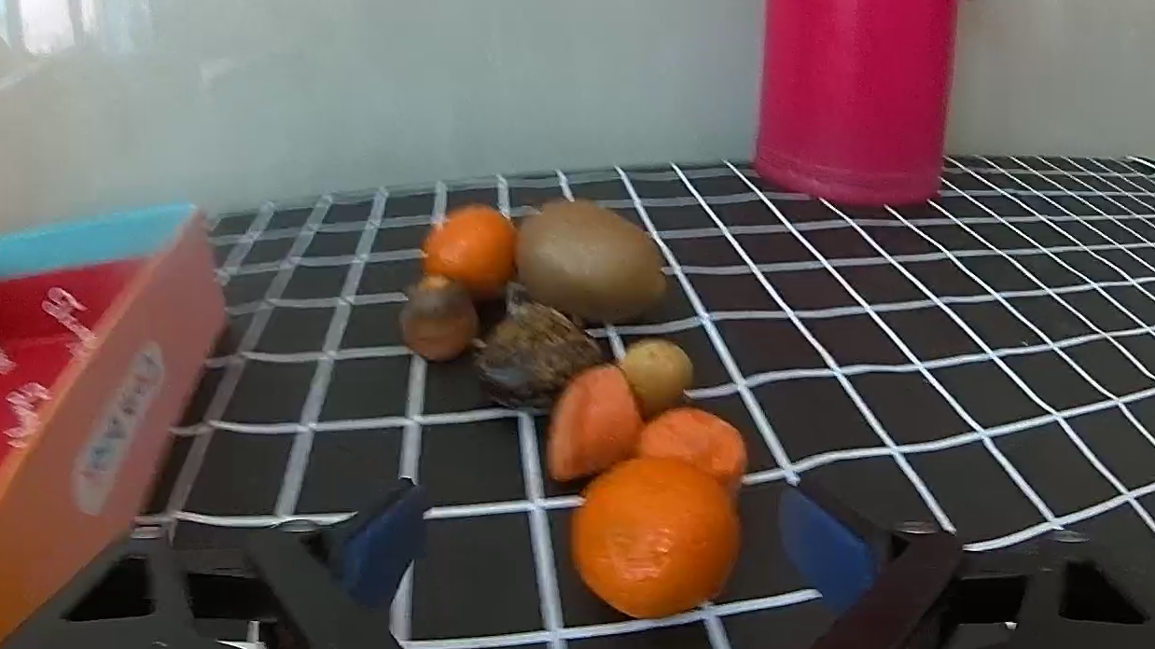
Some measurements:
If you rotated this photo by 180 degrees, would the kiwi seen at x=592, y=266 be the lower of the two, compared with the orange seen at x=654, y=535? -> Yes
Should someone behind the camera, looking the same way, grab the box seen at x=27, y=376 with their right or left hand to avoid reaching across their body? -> Left
